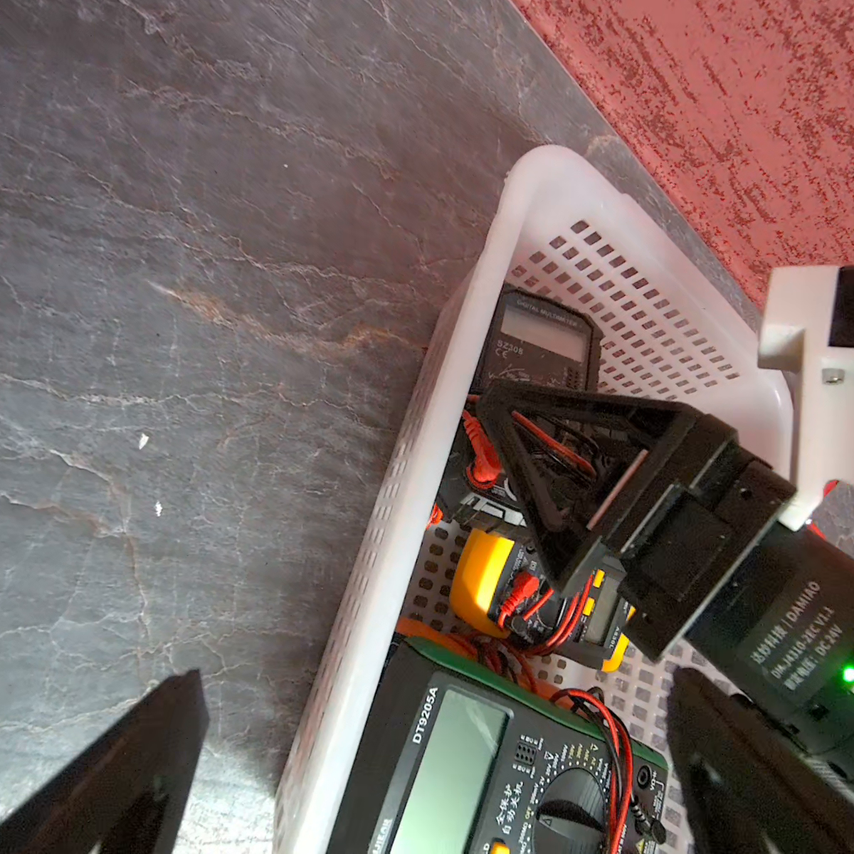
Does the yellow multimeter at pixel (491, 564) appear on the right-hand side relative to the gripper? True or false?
true
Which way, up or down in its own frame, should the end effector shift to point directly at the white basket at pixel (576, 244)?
up
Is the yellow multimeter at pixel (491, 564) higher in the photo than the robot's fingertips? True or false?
true
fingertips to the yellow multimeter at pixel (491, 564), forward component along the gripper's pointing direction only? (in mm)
about 130 millimetres
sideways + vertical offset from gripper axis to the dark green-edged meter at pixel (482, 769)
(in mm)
21 millimetres to the right / 121 millimetres down
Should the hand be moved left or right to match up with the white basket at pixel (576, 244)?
right
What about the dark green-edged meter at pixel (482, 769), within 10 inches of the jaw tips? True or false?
true
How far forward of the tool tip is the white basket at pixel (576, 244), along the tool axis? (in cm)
about 20.0 centimetres
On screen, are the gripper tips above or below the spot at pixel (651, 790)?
above
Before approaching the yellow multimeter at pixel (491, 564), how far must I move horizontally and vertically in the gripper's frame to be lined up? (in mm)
31 millimetres to the right / 86 millimetres down
